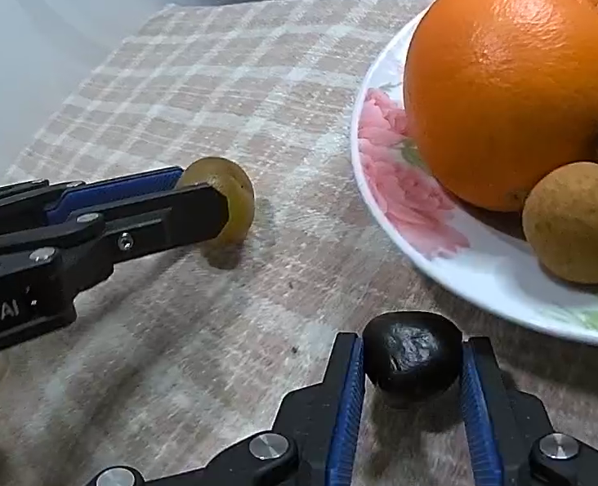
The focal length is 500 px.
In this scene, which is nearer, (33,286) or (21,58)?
(33,286)

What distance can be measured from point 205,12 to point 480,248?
340 mm

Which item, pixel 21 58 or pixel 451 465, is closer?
pixel 451 465

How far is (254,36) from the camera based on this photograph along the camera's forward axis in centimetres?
30.6

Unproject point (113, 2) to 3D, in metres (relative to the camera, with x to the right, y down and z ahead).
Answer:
(-0.186, -0.220, 0.417)

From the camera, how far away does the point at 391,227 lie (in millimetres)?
126

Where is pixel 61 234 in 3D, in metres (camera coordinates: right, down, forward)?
(-0.065, -0.002, 0.126)

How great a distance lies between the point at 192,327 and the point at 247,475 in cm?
11.6

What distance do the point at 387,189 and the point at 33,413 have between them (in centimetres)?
18.3

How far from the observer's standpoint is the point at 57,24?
1.259ft

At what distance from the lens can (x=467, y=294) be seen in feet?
0.346

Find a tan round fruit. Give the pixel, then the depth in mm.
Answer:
(582,221), 93 mm

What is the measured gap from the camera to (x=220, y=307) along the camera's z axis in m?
0.185

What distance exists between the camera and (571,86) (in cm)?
10.0

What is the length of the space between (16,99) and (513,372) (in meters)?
0.429

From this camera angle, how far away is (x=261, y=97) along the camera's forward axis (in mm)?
253

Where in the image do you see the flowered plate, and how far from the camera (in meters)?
[403, 197], 0.138 meters

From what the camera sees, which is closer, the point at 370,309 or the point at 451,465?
the point at 451,465

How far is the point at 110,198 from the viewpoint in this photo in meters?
0.179
